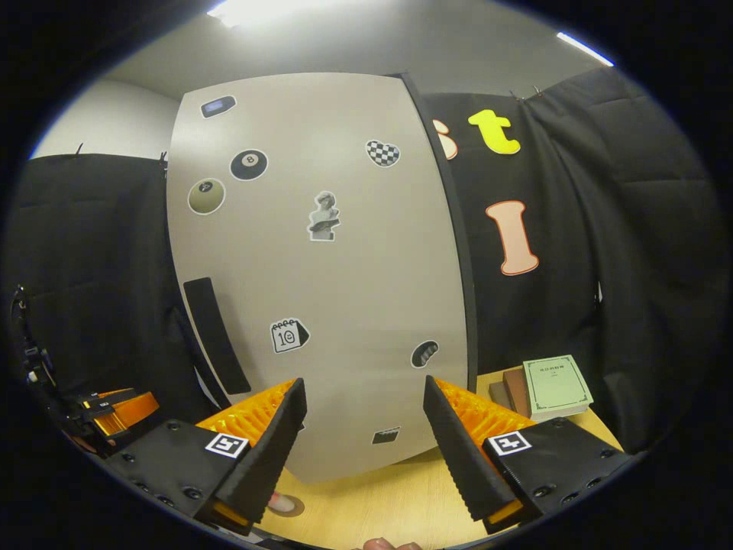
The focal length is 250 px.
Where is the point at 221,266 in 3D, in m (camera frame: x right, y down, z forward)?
(-0.140, -0.010, 0.204)

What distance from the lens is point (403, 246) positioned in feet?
0.989

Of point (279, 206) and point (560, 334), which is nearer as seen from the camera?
point (279, 206)

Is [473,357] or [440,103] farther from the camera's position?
[440,103]

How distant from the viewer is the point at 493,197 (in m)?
0.777

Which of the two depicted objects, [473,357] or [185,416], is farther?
[185,416]

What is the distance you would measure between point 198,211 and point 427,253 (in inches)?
10.95

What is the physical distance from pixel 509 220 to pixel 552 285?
336mm

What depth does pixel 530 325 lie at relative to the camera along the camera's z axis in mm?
774

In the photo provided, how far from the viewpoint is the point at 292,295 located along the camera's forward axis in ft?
0.799

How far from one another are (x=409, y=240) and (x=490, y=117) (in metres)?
1.001

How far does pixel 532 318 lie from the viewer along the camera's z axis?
30.34 inches

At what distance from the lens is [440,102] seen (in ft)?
2.544

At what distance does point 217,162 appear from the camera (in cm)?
19.3

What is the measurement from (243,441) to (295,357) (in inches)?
7.41

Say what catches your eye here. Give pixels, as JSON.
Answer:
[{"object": "cabinet door", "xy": [332, 290]}]

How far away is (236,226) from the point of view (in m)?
0.211

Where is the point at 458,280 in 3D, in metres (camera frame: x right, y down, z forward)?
(0.135, 0.009, 0.336)
